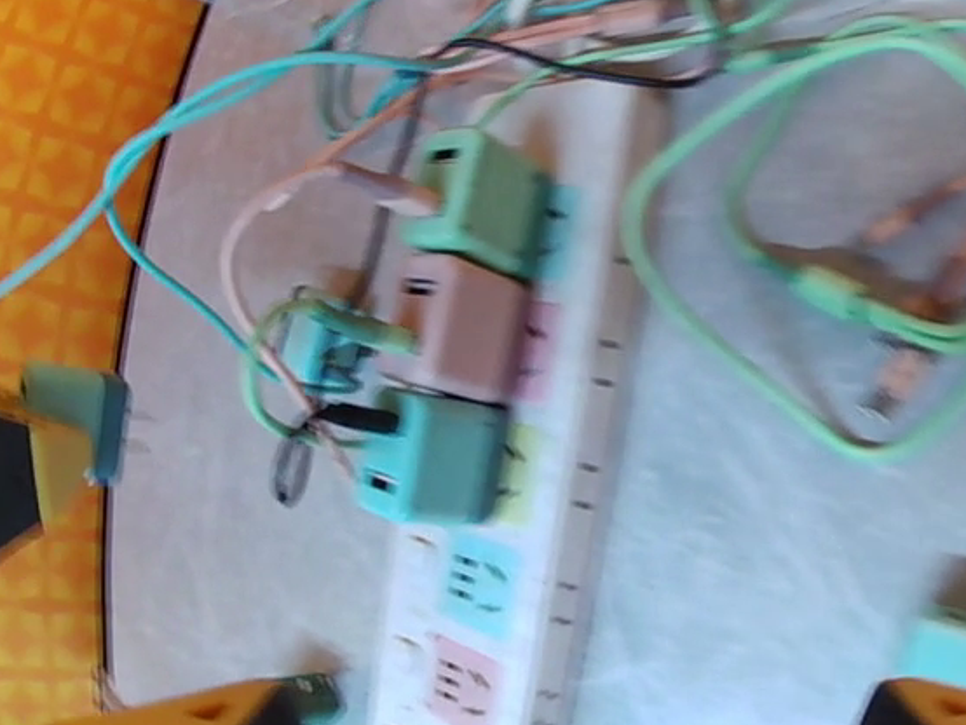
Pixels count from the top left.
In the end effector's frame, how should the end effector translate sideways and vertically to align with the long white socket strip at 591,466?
You'd move 0.1 inches to the right and 2.7 inches down.

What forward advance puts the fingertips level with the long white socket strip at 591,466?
Still 5.7 inches.

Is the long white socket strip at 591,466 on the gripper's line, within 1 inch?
no

